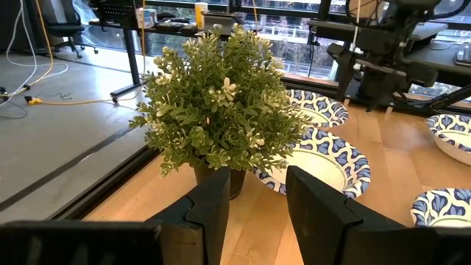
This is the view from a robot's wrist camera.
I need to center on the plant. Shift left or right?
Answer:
Left
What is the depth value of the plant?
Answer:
23.2 cm
